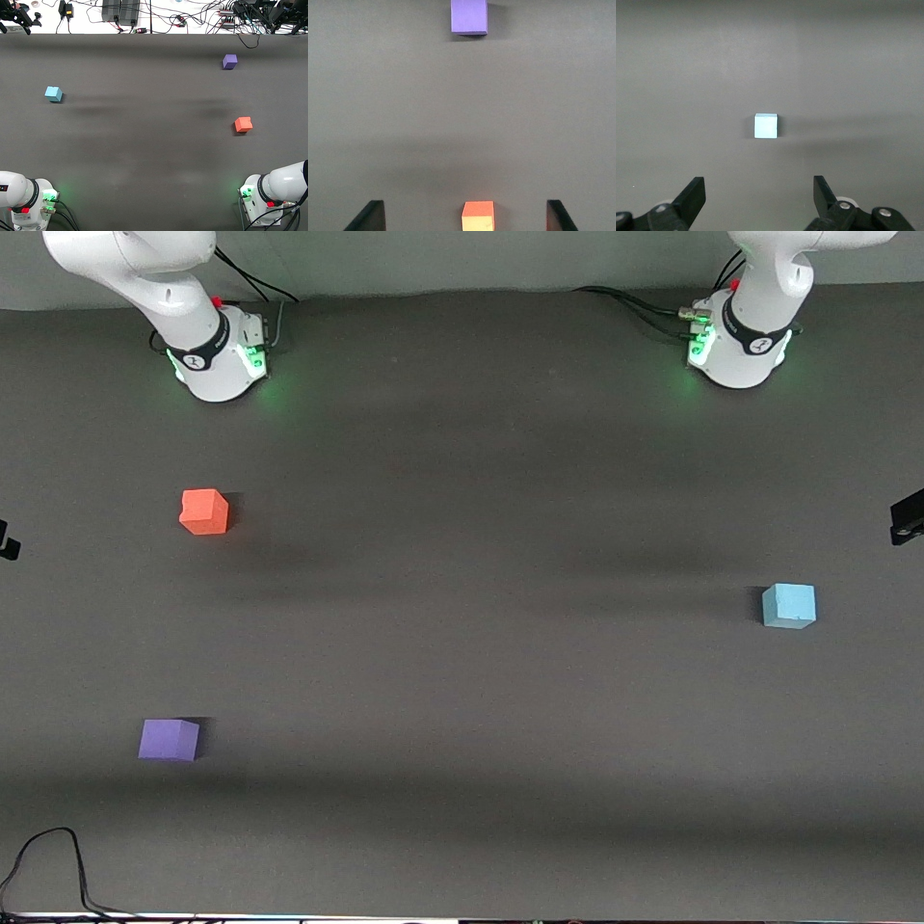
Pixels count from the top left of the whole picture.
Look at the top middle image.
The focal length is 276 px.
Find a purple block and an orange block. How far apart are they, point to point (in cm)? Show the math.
Purple block: pixel (469, 13), depth ≈ 48.3 cm
Orange block: pixel (477, 222), depth ≈ 54.5 cm
Offset across the image ≈ 39.3 cm
Depth offset = 54.5 − 48.3 = 6.2 cm
Distance = √(offset across the image² + depth offset²) = √(39.3² + 6.2²) = 39.8 cm
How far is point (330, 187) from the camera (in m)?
0.624
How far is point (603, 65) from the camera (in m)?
0.534
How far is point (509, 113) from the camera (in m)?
0.564
